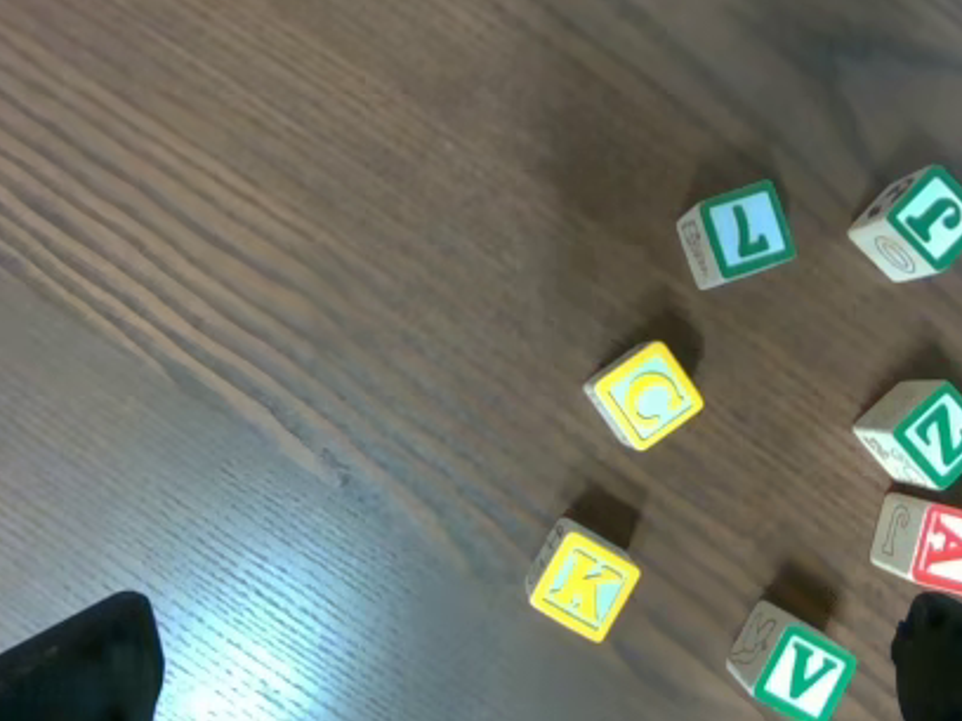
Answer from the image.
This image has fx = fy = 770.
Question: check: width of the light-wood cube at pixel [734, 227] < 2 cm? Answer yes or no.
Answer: no

